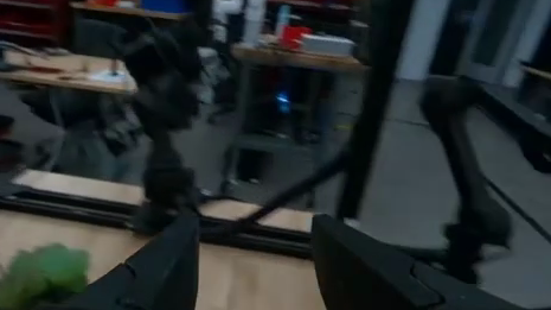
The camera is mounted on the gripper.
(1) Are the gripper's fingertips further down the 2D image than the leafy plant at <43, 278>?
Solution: No.
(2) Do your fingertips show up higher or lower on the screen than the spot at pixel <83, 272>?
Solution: The fingertips are higher in the picture.
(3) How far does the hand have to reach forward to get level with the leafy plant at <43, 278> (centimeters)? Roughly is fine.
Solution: 27 centimeters more.
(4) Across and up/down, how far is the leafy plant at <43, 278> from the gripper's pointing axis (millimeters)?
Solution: Move 219 millimeters left and 214 millimeters down.
